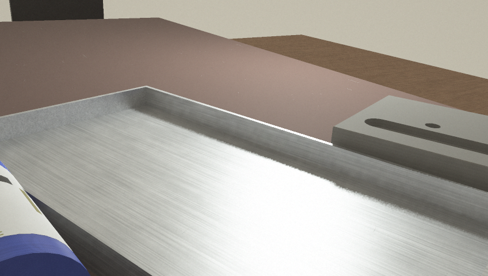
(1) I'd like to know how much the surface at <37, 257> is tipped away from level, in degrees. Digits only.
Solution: 90
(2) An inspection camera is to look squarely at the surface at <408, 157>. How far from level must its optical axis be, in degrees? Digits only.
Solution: 0
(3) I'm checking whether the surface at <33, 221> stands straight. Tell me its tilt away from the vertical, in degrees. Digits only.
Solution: 57
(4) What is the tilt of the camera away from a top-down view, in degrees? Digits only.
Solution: 69
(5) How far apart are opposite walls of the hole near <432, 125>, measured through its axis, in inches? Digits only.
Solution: 0.5
